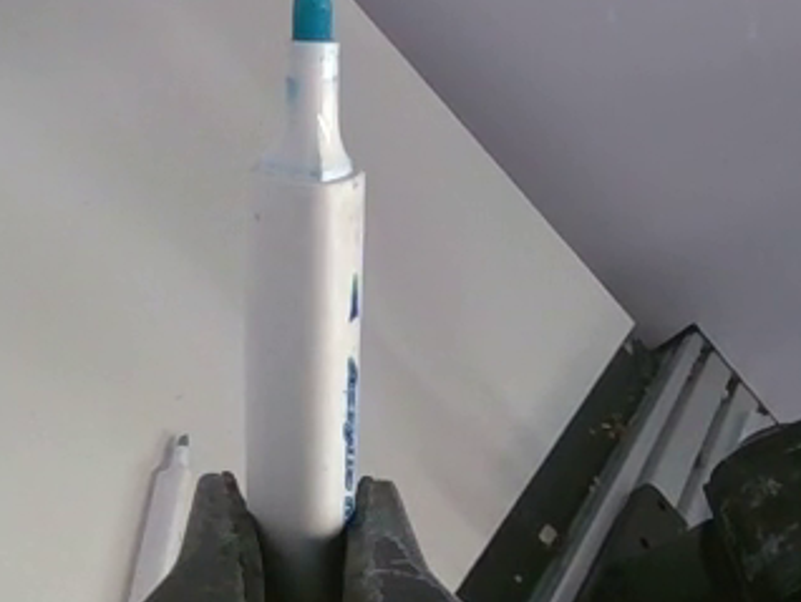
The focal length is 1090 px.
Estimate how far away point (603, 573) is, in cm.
52.3
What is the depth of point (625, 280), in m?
0.765
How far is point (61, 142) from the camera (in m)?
0.469
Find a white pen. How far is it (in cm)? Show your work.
Location: (301, 263)
Edges: (248, 426), (356, 429)
Apparent size = √((356 - 248)² + (429 - 426)²) = 108 px
True size ≈ 1.1 cm
Depth = focal length × true size / apparent size = 1090 × 1.1 / 108 = 11.1 cm
